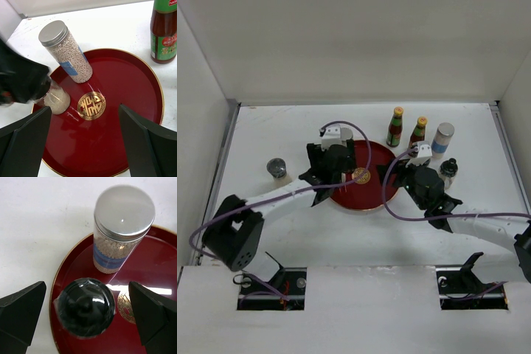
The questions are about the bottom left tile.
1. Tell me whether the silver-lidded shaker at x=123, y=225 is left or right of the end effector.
right
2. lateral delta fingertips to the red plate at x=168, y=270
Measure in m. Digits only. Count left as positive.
-0.155
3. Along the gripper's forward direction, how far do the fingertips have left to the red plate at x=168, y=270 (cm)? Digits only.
9.2
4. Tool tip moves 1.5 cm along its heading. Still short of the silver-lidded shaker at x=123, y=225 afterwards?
yes
